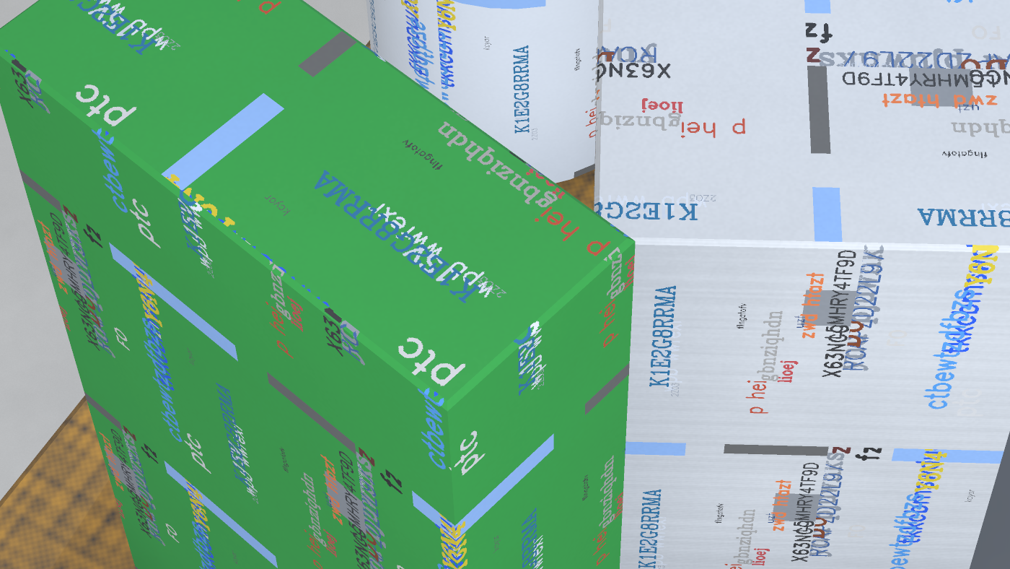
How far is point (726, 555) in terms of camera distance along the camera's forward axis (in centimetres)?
46.5

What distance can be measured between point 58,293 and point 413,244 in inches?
3.83

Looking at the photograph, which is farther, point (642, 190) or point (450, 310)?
point (642, 190)

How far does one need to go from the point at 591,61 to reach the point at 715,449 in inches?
4.42

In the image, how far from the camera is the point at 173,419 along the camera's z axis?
0.41 metres

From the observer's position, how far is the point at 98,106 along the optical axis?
34.7cm

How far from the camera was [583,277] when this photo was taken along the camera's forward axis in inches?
12.93

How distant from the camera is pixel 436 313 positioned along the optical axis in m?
0.33

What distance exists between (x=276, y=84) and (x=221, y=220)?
25 millimetres

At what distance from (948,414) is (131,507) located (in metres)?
0.15

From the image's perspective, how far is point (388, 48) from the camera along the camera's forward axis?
52.6 centimetres

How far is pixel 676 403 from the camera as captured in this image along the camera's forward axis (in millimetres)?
422

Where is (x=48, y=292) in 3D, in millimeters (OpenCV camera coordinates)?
(-253, 4, 1349)

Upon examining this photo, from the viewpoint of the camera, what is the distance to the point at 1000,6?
41.0 centimetres

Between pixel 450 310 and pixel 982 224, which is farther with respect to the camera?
pixel 982 224

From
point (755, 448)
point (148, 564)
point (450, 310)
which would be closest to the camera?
point (450, 310)

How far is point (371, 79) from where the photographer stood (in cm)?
34.9

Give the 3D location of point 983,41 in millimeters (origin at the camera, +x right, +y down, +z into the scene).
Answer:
(80, -40, 406)

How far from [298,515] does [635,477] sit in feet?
0.26

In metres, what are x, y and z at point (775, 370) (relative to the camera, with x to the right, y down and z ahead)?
(0.046, 0.015, 0.412)

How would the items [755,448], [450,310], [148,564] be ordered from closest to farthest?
[450,310] < [755,448] < [148,564]

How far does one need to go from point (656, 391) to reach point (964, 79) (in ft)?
0.24
